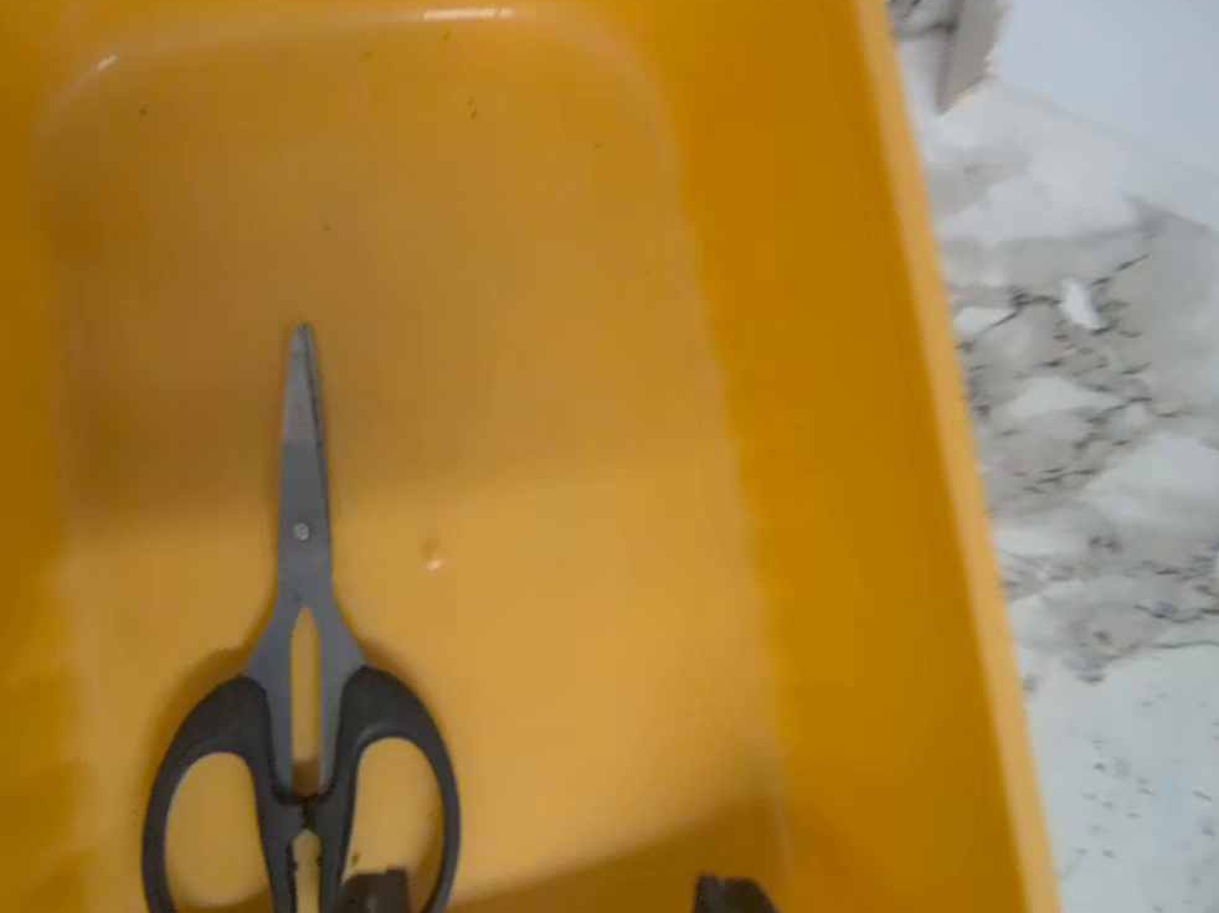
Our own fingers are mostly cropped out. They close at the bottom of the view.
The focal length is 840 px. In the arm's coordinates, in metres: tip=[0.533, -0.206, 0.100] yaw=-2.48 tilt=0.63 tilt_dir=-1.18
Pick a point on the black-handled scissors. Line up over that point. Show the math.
Black-handled scissors: pixel (375, 711)
Where the gripper would land: (471, 751)
Gap right in the image ≈ -0.020 m
Gap up in the image ≈ 0.009 m
Image right, in the arm's axes = (cos(yaw), sin(yaw)) = (cos(-2.48), sin(-2.48)) = (-0.789, -0.614)
Image up, in the arm's axes = (-sin(yaw), cos(yaw)) = (0.614, -0.789)
Move = gap right · image right + gap up · image up = -0.020 · (-0.789, -0.614) + 0.009 · (0.614, -0.789) = (0.021, 0.005) m
Goal = tip + move = (0.533, -0.206) + (0.021, 0.005) = (0.554, -0.201) m
Distance to move = √(0.021² + 0.005²) = 0.022 m
Lined up before the move (within 0.02 m)? 0.022 ≥ 0.02, so no
